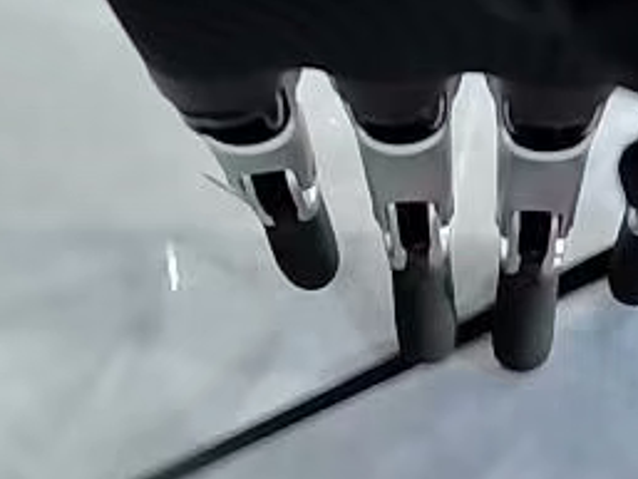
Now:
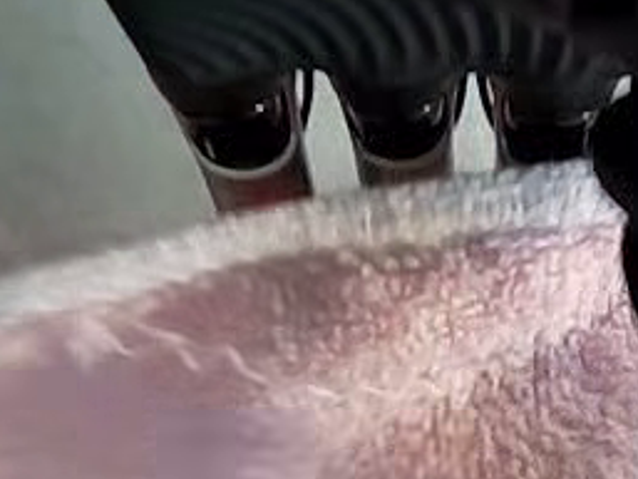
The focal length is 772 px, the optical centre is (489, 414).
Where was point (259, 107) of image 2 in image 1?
on the gripper
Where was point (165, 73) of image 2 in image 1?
on the gripper
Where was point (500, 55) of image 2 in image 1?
on the gripper
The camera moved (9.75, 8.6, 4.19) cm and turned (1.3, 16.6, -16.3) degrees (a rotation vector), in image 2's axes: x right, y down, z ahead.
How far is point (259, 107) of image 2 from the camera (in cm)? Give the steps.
In image 1: it moves with the camera, so can't triangulate
Depth by eye ≈ 11.5 cm
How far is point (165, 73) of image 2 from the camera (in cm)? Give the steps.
In image 1: it moves with the camera, so can't triangulate
Depth by eye ≈ 9.6 cm
